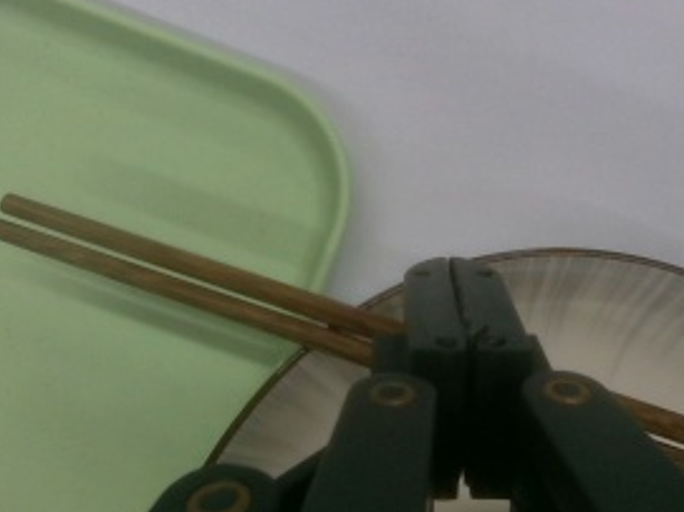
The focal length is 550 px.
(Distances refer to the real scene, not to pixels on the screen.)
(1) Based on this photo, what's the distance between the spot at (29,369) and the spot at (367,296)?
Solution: Looks like 8.6 cm.
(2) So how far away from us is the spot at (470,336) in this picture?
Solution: The camera is 7.8 cm from the spot at (470,336).
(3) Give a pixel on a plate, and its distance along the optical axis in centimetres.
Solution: (672,329), 12.9 cm
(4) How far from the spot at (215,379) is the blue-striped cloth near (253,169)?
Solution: I don't see any blue-striped cloth in this image.
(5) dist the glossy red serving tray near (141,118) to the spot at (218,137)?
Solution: I can't spot any glossy red serving tray.
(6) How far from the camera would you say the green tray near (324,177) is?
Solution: Looks like 14.8 cm.
